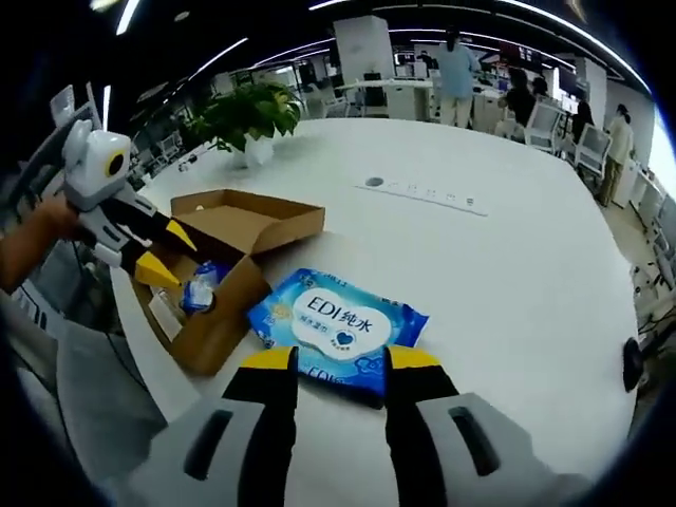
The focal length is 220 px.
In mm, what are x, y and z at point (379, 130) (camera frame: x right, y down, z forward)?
(153, -451, 747)

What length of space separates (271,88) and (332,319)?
2.241 feet

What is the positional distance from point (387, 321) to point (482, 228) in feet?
0.85

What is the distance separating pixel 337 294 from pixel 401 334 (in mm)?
87

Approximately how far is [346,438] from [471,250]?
0.31 m

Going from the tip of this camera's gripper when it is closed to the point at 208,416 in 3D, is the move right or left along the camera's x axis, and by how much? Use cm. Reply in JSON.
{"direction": "left", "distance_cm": 5.3}

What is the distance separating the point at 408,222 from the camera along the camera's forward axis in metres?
0.37

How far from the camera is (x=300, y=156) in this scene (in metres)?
0.67

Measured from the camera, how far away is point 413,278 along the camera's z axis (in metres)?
0.29

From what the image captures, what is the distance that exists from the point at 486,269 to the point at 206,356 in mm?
396

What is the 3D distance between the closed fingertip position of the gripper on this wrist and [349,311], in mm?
105

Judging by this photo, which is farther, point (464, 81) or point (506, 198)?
point (464, 81)

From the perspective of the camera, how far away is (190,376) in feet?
0.74

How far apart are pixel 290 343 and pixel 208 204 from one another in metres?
0.41

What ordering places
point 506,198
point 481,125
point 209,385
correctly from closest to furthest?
point 209,385
point 506,198
point 481,125

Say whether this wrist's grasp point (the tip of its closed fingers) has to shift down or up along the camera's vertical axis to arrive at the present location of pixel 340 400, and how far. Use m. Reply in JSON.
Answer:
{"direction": "down", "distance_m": 0.107}

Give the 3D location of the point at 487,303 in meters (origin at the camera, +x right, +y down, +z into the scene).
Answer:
(0.197, 0.072, 0.242)

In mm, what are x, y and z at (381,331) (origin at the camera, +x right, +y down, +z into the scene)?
(42, 81, 209)

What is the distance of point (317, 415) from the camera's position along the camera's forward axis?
0.19 m

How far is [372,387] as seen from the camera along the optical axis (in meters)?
0.16

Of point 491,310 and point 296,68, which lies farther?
point 296,68

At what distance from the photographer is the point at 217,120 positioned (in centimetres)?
50.5

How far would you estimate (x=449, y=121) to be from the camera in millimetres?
2048

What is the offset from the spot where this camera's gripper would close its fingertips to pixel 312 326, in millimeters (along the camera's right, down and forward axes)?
(-39, 24, 91)

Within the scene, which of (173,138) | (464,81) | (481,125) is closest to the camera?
(464,81)

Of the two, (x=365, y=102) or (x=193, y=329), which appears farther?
(x=365, y=102)

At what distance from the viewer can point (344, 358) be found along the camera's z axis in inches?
7.42
